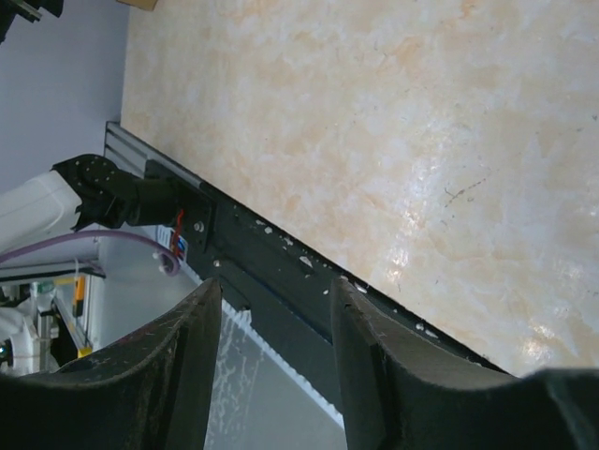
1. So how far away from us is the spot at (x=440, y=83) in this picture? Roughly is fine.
11 in.
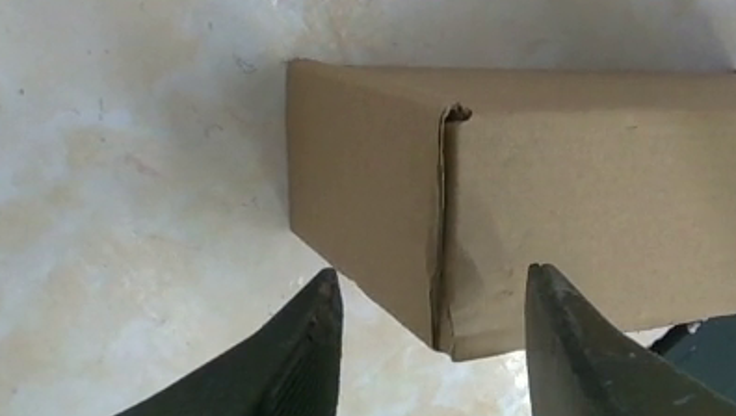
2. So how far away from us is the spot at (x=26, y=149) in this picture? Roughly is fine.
8 in.
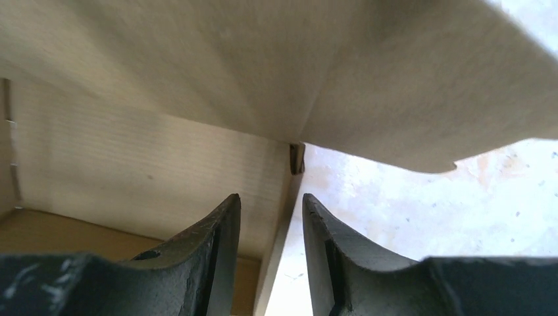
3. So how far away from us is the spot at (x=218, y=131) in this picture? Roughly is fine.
7 in.
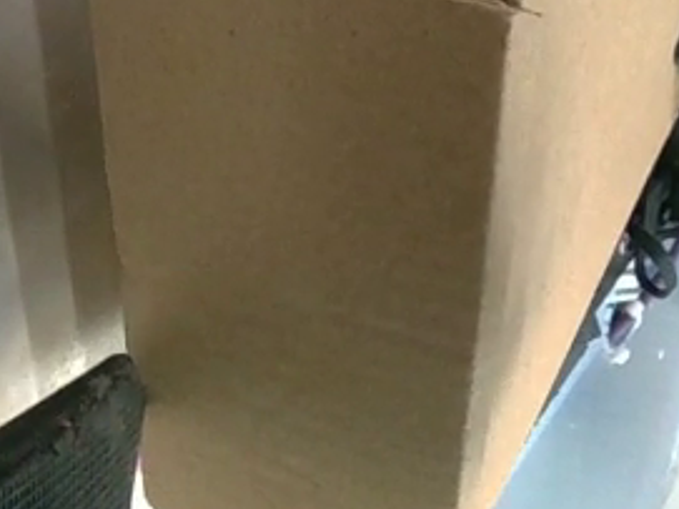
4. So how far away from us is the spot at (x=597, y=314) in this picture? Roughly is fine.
19 in.
